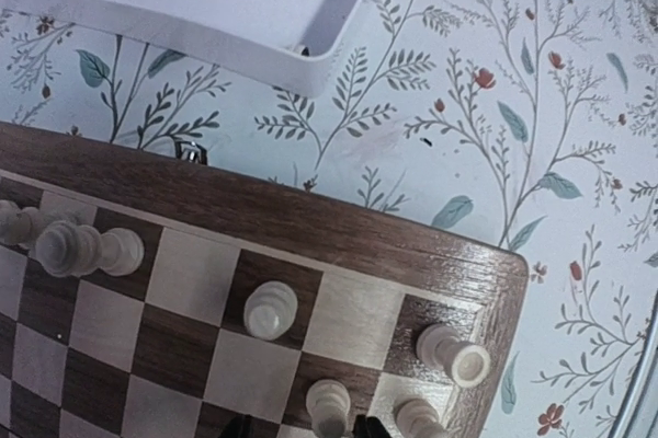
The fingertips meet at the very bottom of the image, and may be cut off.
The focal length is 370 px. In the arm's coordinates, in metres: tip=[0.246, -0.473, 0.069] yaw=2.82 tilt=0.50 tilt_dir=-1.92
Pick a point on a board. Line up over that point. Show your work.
Board: at (101, 382)
Going straight down, the gripper lands at: (304, 394)
Offset right in the image: about -0.082 m
Offset up in the image: about -0.002 m
Image right, in the arm's axes = (cos(yaw), sin(yaw)) = (cos(2.82), sin(2.82)) = (-0.949, 0.316)
Image up, in the arm's axes = (-sin(yaw), cos(yaw)) = (-0.316, -0.949)
Move = offset right * image right + offset up * image up = -0.082 * (-0.949, 0.316) + (-0.002) * (-0.316, -0.949) = (0.078, -0.024) m
New position = tip + move = (0.246, -0.473) + (0.078, -0.024) = (0.324, -0.497) m
Distance to move = sqrt(0.078^2 + (-0.024)^2) = 0.082 m
Already lined up (within 0.02 m)? 0.082 >= 0.02, so no
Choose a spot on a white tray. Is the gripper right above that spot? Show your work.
White tray: at (305, 13)
Going straight down, the gripper lands at: (304, 394)
Offset right in the image: about 0.001 m
Offset up in the image: about 0.167 m
Image right, in the arm's axes = (cos(yaw), sin(yaw)) = (cos(2.82), sin(2.82)) = (-0.949, 0.316)
Image up, in the arm's axes = (-sin(yaw), cos(yaw)) = (-0.316, -0.949)
Move = offset right * image right + offset up * image up = 0.001 * (-0.949, 0.316) + 0.167 * (-0.316, -0.949) = (-0.054, -0.158) m
New position = tip + move = (0.246, -0.473) + (-0.054, -0.158) = (0.192, -0.631) m
Distance to move = sqrt((-0.054)^2 + (-0.158)^2) = 0.167 m
Lined up (within 0.02 m)? 0.167 >= 0.02, so no
